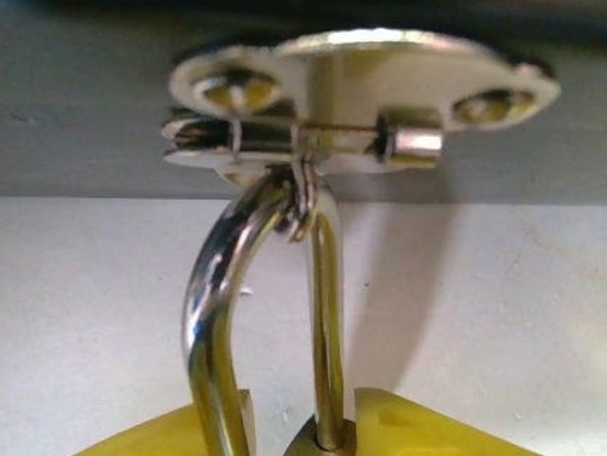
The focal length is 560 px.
At which pixel can you see a metal hasp, and how far away, in cm? Answer: (361,86), 4.9 centimeters
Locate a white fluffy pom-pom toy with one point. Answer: I can't tell, because I don't see any white fluffy pom-pom toy.
How far does the camera sit from point (37,57)? Tell me briefly. Answer: 4.5 centimeters or so.
Locate a silver shackle and estimate the distance from the camera (cm). Answer: (207,328), 6.1 centimeters
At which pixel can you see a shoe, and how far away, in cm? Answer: I'd need a view that shows the shoe, and this one doesn't.
Find the distance between point (242,321) and the camera. Tell me briefly. Answer: 11.1 centimeters or so.
